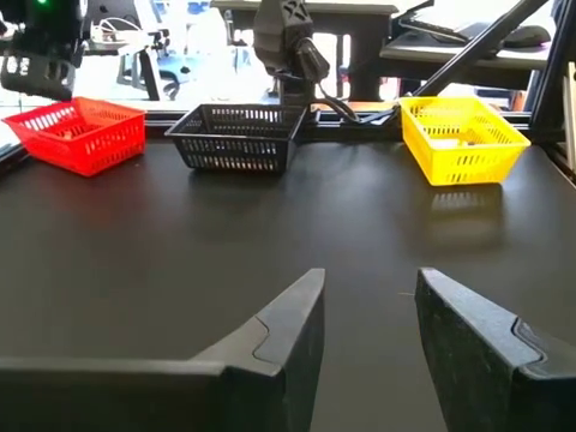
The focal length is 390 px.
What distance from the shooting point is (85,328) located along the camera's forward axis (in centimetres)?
30.1

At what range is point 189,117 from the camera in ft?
1.713

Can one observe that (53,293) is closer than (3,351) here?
No

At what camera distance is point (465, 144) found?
522 millimetres

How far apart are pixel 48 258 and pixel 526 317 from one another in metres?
0.411

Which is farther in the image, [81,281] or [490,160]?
[490,160]

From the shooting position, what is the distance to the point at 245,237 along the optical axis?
1.256 ft

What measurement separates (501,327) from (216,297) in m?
0.274

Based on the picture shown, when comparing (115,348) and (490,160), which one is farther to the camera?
(490,160)

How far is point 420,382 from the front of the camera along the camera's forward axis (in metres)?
0.240

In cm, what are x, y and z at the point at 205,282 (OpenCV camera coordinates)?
(-6.8, 5.6, 33.3)

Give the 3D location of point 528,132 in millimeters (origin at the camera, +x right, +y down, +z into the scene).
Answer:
(344, -119, 523)

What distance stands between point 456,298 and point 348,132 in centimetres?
50.3

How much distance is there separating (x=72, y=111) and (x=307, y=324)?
0.643 m

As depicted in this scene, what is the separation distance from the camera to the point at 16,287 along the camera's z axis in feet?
1.129

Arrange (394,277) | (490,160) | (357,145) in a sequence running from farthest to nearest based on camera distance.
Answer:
1. (357,145)
2. (490,160)
3. (394,277)

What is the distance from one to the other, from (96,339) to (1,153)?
1.243 feet

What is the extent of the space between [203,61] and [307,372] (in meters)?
2.744

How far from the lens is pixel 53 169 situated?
1.745 feet

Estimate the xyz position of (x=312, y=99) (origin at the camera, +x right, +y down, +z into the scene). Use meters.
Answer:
(0.037, -0.169, 0.563)

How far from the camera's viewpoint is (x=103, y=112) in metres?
0.592

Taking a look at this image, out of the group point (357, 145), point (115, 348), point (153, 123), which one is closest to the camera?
point (115, 348)

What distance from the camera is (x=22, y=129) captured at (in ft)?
1.713
